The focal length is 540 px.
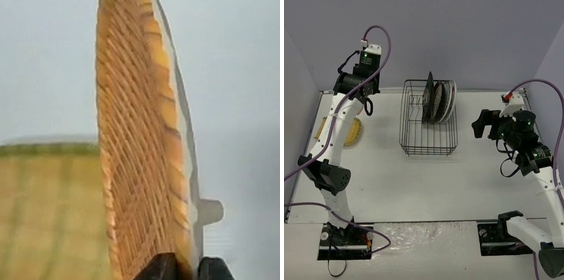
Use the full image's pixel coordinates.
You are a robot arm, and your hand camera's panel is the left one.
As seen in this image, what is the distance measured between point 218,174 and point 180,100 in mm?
347

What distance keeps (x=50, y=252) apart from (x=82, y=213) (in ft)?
0.150

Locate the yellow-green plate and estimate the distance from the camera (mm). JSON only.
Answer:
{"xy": [37, 229], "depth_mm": 503}

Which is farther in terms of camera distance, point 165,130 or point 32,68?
point 32,68

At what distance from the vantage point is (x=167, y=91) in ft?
0.459

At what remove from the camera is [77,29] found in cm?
56.9

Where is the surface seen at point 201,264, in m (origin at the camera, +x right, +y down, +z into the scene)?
(0.015, 0.031, 0.133)

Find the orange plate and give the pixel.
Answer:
(140, 140)

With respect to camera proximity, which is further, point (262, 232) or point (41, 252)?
point (41, 252)

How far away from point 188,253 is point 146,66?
0.056 metres

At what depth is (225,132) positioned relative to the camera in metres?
0.487

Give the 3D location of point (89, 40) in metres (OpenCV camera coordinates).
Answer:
(-0.048, -0.098, 0.560)

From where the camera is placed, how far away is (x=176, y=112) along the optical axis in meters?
0.139

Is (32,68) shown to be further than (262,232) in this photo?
Yes

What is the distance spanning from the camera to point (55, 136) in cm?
55.2

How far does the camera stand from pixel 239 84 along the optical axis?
19.35 inches

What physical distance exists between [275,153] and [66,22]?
256 mm

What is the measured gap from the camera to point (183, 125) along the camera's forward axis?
140 mm

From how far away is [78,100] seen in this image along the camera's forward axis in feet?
1.808
